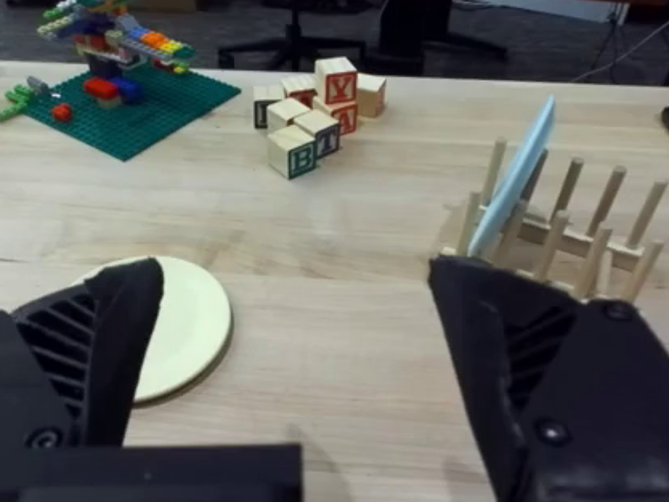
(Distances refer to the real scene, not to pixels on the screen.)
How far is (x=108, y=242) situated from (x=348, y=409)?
0.21 m

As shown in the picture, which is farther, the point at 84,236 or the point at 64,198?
the point at 64,198

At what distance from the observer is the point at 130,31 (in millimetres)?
525

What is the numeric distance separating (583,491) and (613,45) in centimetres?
317.9

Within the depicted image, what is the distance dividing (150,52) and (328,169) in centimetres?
19.4

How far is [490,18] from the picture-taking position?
304.7 cm

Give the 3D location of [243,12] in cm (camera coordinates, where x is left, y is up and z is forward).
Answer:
(49.5, 129.3, 309.4)

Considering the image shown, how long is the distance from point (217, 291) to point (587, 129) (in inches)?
15.55

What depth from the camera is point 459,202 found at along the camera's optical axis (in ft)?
1.55

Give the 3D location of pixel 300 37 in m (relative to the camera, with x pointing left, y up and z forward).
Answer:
(0.153, 0.959, 2.593)

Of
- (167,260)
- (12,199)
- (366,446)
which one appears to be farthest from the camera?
(12,199)

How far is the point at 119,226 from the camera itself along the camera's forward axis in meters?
0.43

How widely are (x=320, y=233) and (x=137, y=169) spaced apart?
175 millimetres

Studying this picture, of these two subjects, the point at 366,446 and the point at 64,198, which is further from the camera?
the point at 64,198

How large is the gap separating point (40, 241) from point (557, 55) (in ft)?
9.14

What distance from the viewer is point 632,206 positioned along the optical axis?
0.48m

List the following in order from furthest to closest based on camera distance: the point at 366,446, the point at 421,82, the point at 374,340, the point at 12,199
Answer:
the point at 421,82, the point at 12,199, the point at 374,340, the point at 366,446

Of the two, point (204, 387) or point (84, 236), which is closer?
point (204, 387)

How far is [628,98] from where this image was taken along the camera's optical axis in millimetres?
618

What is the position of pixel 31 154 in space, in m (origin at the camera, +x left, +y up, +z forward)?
(0.268, 0.085, 0.498)

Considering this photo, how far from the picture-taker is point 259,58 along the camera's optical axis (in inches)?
104.14

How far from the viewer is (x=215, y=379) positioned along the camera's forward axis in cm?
33.9

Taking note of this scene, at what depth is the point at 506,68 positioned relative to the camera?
8.611 feet
